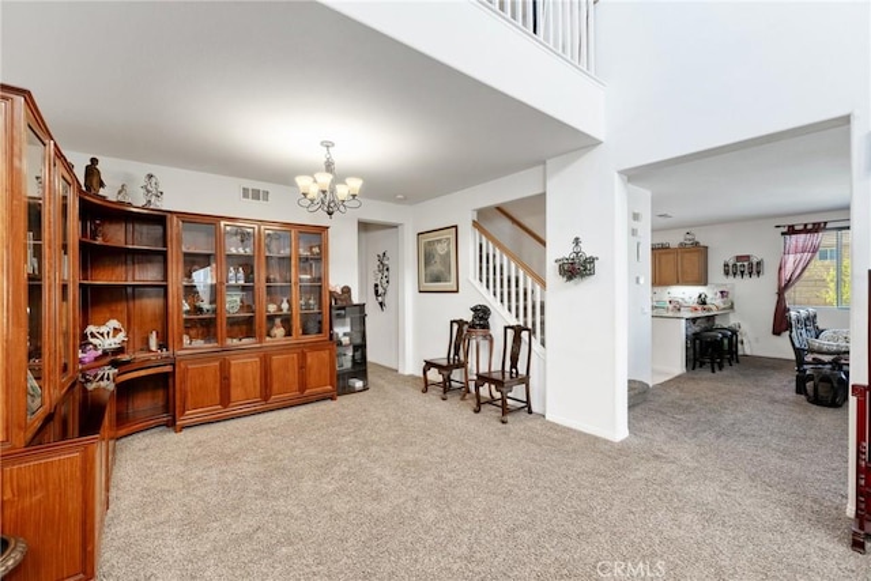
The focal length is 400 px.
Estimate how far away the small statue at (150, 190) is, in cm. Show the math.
Opposite edges: (150, 172), (153, 207)
Actual span ≈ 34.7 cm
Apparent span = √((153 − 150)² + (207 − 172)²) = 35 px
Distance = focal length × actual span ÷ apparent span = 400 × 34.7 ÷ 35 = 396.6 cm
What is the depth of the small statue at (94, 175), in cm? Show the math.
Opposite edges: (90, 158), (99, 193)
Actual span ≈ 30.2 cm
Apparent span = √((99 − 90)² + (193 − 158)²) = 36 px
Distance = focal length × actual span ÷ apparent span = 400 × 30.2 ÷ 36 = 335.6 cm
